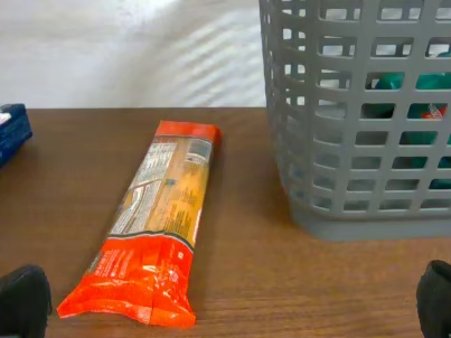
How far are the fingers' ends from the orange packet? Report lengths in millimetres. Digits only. 194
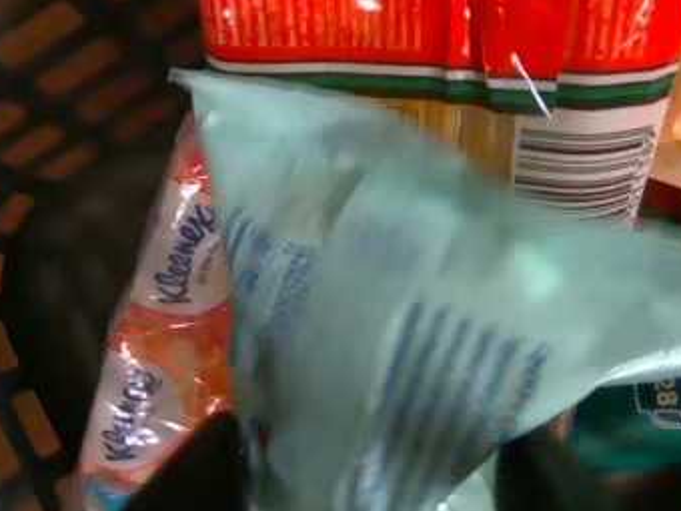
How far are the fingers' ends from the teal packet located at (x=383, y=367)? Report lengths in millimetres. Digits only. 20
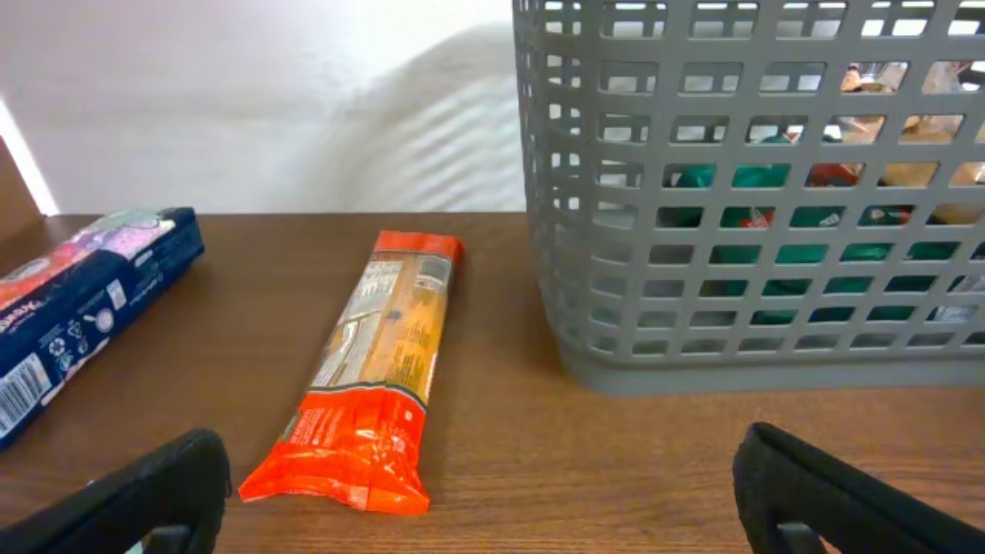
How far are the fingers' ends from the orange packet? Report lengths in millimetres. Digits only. 194
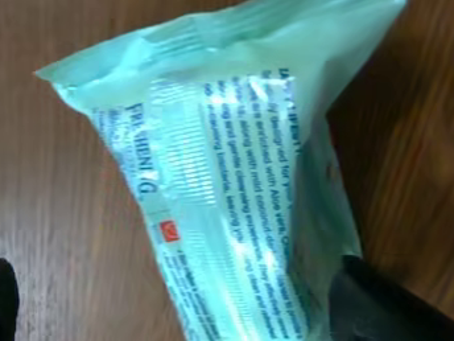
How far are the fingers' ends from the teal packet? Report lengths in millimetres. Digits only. 43
